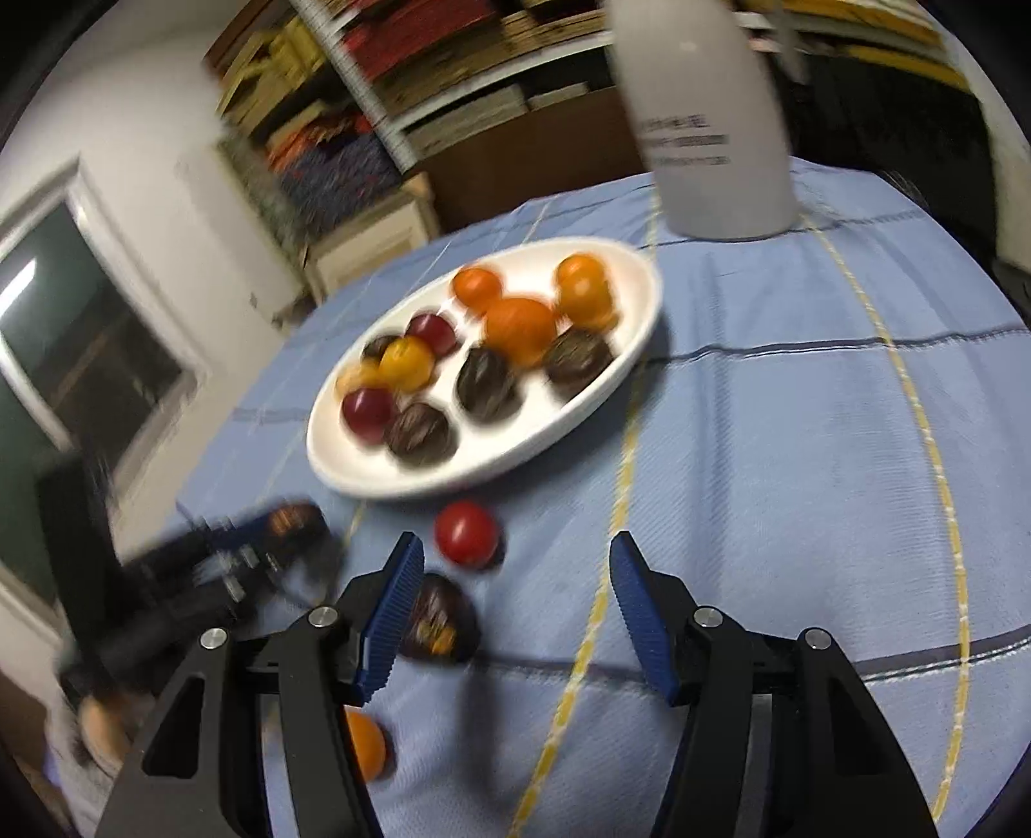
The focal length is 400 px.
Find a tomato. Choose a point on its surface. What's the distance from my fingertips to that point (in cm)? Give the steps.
Where the fingertips would meet: pixel (521, 549), depth ≈ 12.9 cm
Tomato: pixel (466, 533), depth ≈ 15.9 cm
Forward = object depth - fingertip depth = 15.9 - 12.9 = 3.0 cm
Right of the fingertips ≈ -2.2 cm
Down from the fingertips ≈ 0.2 cm
Distance = √(forward² + right² + down²) = √(3.0² + (-2.2)² + 0.2²) = 3.7 cm
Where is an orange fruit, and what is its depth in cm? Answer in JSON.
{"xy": [363, 744], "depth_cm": 11.1}
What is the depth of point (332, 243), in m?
1.22
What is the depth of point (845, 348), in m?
0.15
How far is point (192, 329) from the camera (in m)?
0.99
